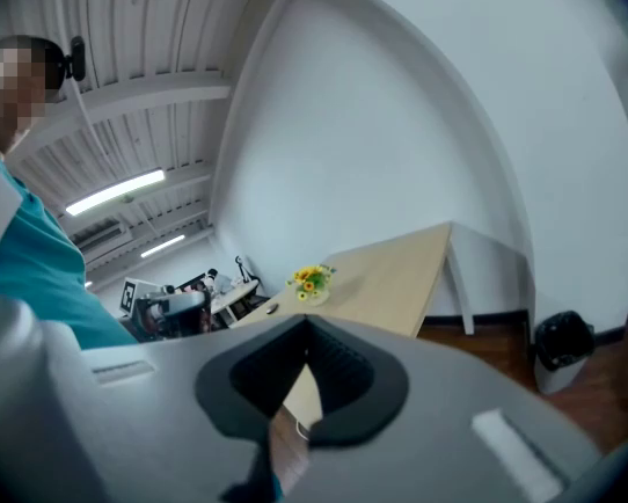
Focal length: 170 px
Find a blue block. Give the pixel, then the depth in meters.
blue block not visible
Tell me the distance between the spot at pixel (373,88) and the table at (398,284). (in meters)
roughly 0.98m
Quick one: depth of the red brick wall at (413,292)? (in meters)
can't see any red brick wall
